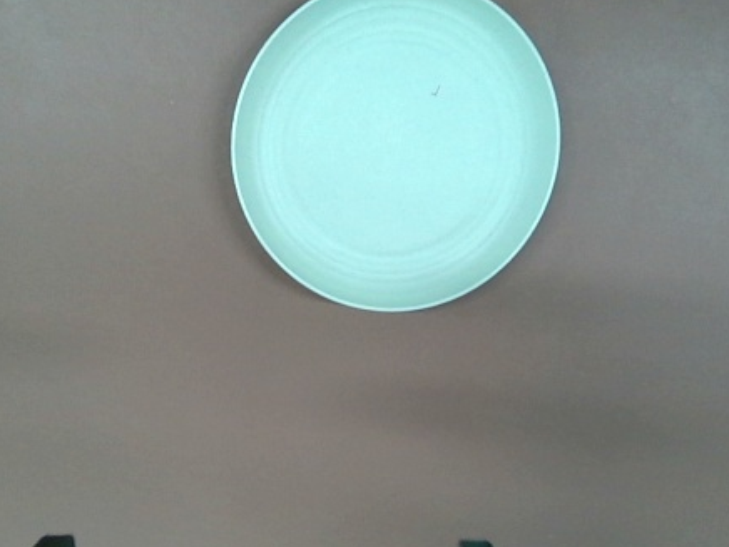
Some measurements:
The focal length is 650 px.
the point at [159, 40] observed depth = 45.2 cm
the point at [176, 0] depth estimate = 44.8 cm
camera depth of the point at [621, 281] = 50.9 cm
the point at [621, 281] to the point at [463, 472] straight line = 19.6 cm
distance to the point at [463, 472] minus distance to the point at [351, 17] = 8.9 cm
